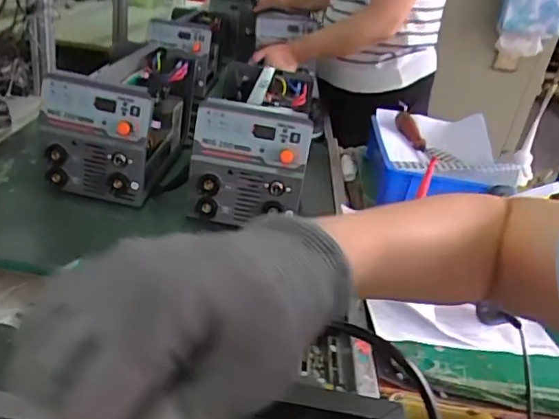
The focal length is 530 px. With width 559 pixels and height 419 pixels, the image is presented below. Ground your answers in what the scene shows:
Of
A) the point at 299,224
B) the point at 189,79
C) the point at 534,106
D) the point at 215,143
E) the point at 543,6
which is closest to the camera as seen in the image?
the point at 299,224

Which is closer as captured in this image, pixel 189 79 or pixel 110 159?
pixel 110 159

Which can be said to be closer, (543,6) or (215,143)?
(215,143)

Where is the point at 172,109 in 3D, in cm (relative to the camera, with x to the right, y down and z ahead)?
(-19.1, -17.9, 93.7)

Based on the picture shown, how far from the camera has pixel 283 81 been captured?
90.9 centimetres

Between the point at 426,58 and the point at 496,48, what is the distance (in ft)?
1.056

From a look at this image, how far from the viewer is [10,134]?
39.11 inches

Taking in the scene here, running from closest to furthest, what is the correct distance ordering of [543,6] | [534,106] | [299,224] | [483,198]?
[299,224], [483,198], [543,6], [534,106]

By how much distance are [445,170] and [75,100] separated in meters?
0.599

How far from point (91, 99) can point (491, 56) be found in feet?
4.102

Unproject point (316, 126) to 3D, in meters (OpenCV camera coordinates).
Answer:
(0.089, -0.201, 1.291)

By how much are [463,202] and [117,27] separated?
1.560 metres

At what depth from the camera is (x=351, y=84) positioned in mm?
1375

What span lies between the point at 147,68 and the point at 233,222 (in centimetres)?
35.1

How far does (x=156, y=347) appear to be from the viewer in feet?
0.536

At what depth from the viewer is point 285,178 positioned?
2.391ft

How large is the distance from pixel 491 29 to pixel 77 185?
1207 mm

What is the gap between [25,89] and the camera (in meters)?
1.151

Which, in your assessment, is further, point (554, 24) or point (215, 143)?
point (554, 24)

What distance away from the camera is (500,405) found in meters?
0.561

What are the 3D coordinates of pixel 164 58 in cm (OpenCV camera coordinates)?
(-20.0, -26.5, 91.1)

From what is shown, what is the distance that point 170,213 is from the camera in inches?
31.44

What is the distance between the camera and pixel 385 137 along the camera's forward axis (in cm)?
105.3
